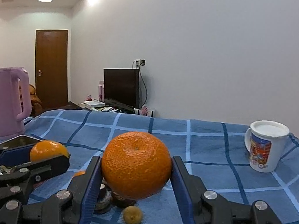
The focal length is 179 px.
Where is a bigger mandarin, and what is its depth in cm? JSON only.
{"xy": [136, 165], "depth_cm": 9.9}
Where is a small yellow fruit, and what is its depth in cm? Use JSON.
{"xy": [132, 215], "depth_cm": 20.3}
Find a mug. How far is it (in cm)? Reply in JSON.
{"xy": [265, 146], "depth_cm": 29.2}
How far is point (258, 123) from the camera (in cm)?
34.7
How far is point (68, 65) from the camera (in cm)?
427.2
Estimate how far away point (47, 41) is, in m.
3.803
